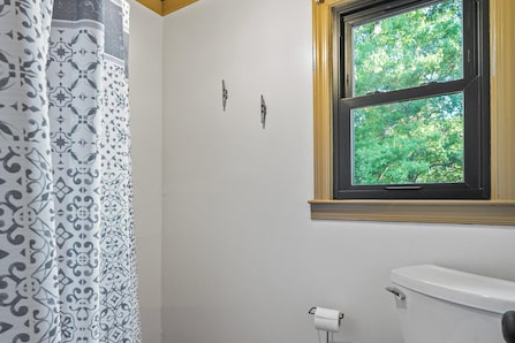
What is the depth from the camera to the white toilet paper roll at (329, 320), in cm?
142.0
